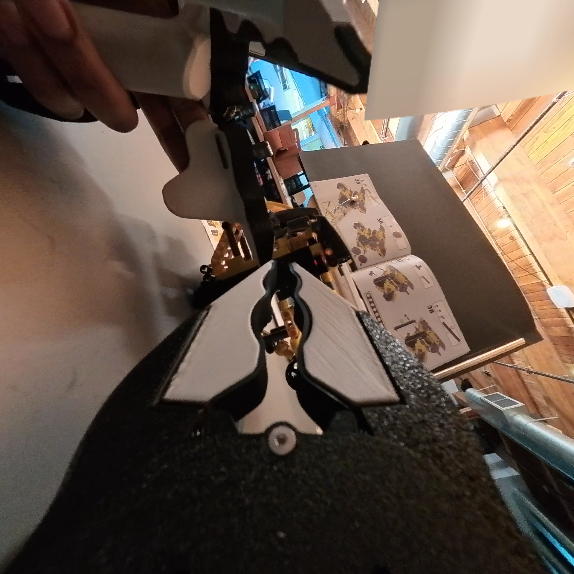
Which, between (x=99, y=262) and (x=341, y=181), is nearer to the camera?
(x=99, y=262)

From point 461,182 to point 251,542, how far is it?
17.106 ft

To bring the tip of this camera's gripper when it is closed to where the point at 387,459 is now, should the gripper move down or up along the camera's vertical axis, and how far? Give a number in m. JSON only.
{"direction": "down", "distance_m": 0.050}

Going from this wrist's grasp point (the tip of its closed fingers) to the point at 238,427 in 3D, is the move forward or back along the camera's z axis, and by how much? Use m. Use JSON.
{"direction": "back", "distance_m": 0.095}

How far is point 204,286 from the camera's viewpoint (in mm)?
195

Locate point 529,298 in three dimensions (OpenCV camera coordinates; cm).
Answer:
(357.8, 16.5, 355.2)

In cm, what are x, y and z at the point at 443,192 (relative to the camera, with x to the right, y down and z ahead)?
(31.1, -18.8, 47.9)

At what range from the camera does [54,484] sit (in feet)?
0.273

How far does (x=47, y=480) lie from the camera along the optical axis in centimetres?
8.2

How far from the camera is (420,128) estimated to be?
131.89 inches

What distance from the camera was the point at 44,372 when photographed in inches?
3.62

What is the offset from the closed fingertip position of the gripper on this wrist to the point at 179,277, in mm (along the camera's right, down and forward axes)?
(-88, 7, 45)

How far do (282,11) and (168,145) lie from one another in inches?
4.59

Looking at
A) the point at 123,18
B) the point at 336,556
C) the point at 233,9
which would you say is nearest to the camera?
the point at 336,556

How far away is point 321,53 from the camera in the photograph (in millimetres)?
62

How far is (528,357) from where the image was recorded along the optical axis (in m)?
3.584

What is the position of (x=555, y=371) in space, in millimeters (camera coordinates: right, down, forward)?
(3800, 1193, 3415)

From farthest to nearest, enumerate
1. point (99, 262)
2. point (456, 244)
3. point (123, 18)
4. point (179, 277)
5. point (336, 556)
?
point (456, 244) → point (179, 277) → point (99, 262) → point (123, 18) → point (336, 556)

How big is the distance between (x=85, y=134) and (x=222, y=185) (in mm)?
98

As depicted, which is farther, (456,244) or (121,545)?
(456,244)

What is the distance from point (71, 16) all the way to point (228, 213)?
0.093 metres

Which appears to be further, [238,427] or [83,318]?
[83,318]

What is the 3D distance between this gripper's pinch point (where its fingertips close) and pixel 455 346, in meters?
0.357

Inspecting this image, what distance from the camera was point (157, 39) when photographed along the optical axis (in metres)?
0.103

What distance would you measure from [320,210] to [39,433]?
1.376ft

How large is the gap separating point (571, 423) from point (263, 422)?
17.282ft

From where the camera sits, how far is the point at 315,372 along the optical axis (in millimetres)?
72
